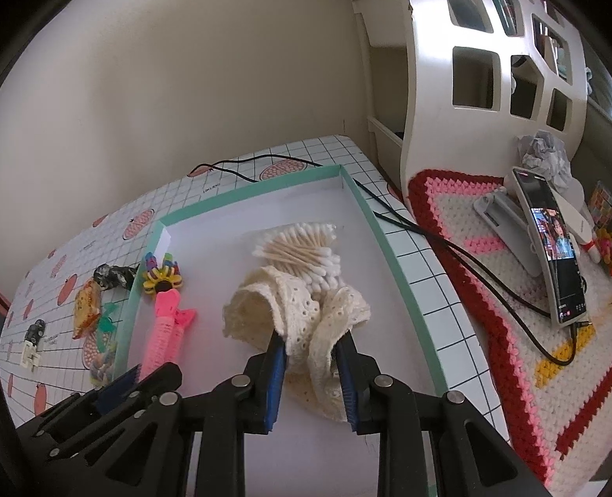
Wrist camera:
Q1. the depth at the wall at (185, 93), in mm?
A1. Approx. 371 mm

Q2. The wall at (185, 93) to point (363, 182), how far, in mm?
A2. Approx. 400 mm

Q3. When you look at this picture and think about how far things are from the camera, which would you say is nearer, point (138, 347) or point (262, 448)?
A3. Point (262, 448)

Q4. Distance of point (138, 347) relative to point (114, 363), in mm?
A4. Approx. 32 mm

